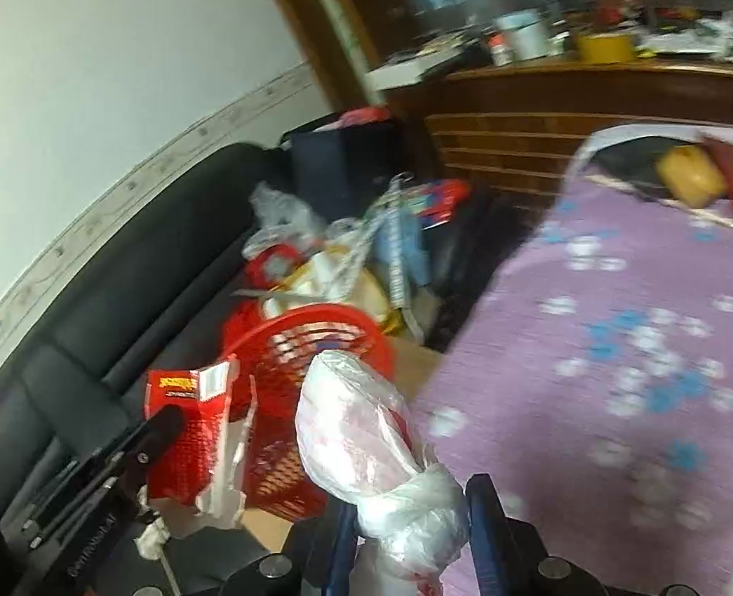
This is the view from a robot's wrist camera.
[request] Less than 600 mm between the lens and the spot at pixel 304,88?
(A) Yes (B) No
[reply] (B) No
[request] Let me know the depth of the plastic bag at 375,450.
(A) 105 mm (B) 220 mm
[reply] (A) 105 mm
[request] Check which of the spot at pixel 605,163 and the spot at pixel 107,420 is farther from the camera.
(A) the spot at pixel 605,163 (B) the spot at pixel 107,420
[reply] (B) the spot at pixel 107,420
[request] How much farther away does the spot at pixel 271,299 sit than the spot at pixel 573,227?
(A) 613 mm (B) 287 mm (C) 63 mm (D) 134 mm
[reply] (A) 613 mm
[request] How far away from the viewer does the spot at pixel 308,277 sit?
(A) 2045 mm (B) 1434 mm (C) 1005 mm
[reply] (C) 1005 mm
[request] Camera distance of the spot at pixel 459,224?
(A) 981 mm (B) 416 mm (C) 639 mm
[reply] (A) 981 mm
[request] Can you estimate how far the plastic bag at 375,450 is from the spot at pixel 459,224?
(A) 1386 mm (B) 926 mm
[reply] (B) 926 mm
